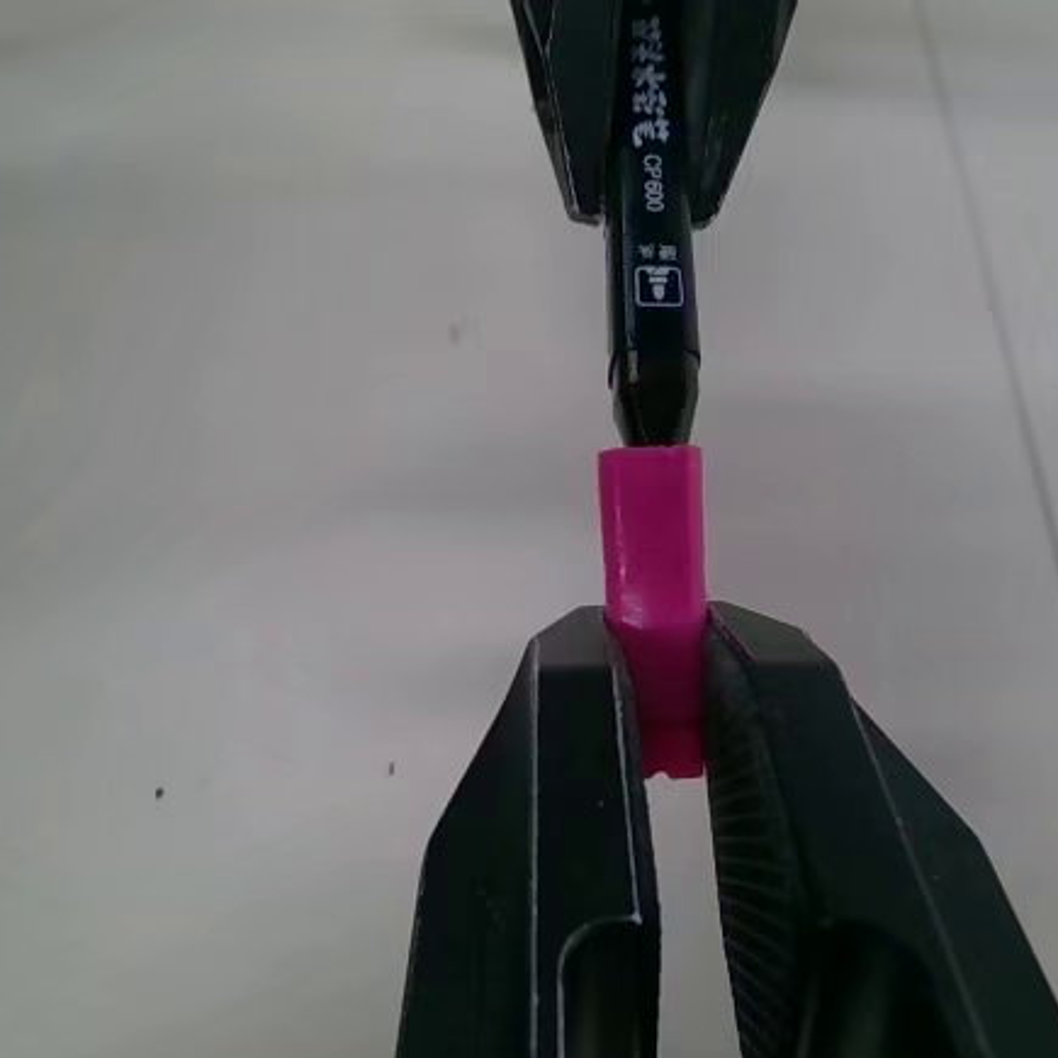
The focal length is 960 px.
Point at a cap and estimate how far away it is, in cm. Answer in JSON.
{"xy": [650, 587], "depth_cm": 9.5}
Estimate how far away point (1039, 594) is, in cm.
27.1
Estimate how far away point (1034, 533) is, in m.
0.278
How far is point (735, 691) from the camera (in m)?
0.081
